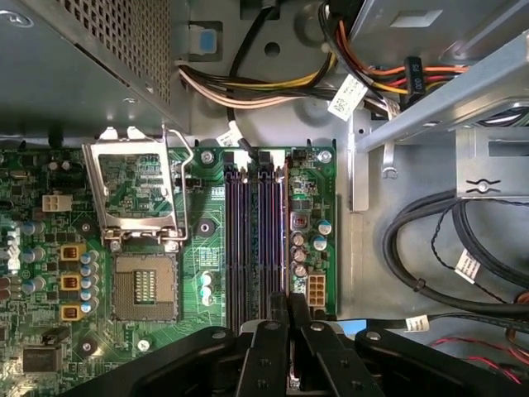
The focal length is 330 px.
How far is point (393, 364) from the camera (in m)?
0.10
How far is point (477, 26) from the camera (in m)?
0.15
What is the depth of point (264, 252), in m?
0.20
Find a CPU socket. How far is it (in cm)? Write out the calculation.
Pixel: (145, 284)
Opposite edges: (113, 287), (178, 287)
Size in the image = 178 - 113 = 65 px
True size ~ 4.0 cm
Depth = focal length * true size / size in the image = 330 * 4.0 / 65 = 20.3 cm
